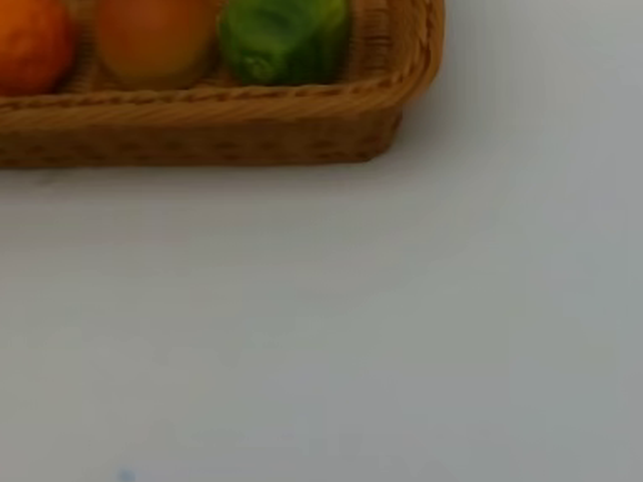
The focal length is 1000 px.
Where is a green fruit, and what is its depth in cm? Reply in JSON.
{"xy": [286, 19], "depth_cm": 49.1}
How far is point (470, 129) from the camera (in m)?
0.53
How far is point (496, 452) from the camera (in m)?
0.41
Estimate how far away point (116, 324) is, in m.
0.47
